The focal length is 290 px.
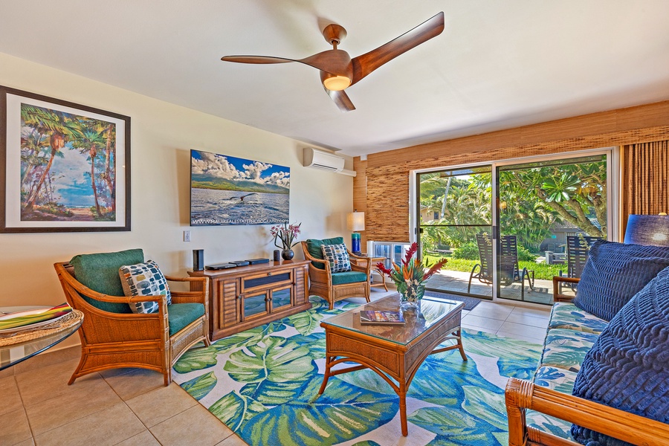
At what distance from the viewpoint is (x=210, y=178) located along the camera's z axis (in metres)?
3.46

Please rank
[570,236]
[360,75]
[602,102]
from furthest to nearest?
[570,236] → [602,102] → [360,75]

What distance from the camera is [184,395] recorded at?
2.02 m

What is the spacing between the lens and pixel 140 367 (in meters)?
2.15

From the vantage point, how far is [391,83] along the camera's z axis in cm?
268

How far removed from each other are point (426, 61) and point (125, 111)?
284 cm

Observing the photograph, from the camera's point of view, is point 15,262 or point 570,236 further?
point 570,236

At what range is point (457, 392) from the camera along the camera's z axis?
2.01 meters

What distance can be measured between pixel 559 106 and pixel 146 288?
444 centimetres

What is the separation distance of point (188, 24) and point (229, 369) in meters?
2.50

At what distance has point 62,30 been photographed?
1.98 meters

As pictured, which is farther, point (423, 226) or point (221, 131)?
point (423, 226)

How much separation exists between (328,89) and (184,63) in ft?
4.03

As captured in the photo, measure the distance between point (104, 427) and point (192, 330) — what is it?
862 millimetres

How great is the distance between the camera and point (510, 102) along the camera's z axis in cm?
312

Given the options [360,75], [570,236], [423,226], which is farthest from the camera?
[423,226]

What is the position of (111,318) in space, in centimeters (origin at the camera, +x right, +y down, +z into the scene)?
(-160, 69, 211)

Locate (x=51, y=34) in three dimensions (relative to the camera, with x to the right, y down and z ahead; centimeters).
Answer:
(-194, -129, 202)

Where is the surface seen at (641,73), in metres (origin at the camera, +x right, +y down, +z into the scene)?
(2.59, -1.26, 2.48)

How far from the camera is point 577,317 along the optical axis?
7.06ft

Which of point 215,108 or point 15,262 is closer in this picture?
point 15,262

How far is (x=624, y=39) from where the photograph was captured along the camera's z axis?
2.02m

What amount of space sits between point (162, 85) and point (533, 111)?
394cm
